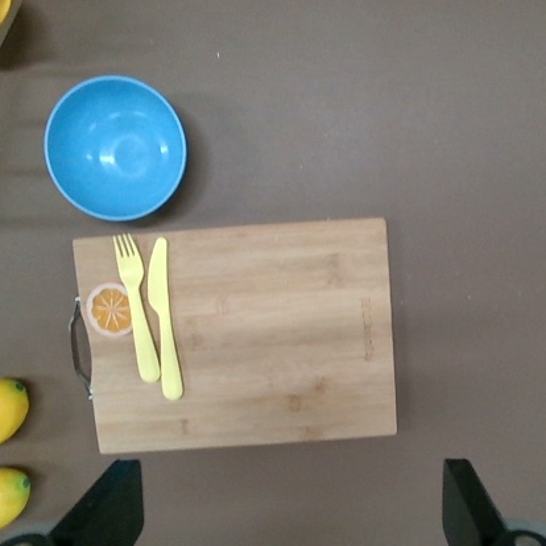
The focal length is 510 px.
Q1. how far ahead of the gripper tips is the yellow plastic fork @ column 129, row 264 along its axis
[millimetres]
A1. Still 369 millimetres.

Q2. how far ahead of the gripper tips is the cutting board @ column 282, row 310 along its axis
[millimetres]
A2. Still 377 millimetres.

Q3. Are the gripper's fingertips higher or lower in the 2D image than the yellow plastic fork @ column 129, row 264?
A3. The gripper's fingertips are lower in the 2D image.

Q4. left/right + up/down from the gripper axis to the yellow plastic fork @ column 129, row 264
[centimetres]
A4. Shift 19.4 centimetres left and 4.4 centimetres up.

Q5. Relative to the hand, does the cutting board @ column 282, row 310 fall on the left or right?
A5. Confirmed: left.

